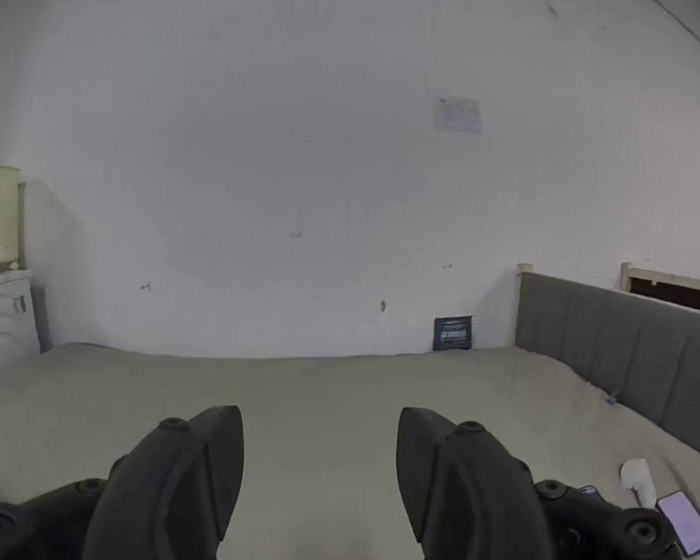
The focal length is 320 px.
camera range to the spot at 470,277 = 132 centimetres
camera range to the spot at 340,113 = 116 centimetres
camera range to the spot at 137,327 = 116 centimetres
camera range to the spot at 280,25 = 107 centimetres
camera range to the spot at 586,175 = 134 centimetres
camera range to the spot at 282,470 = 56 centimetres
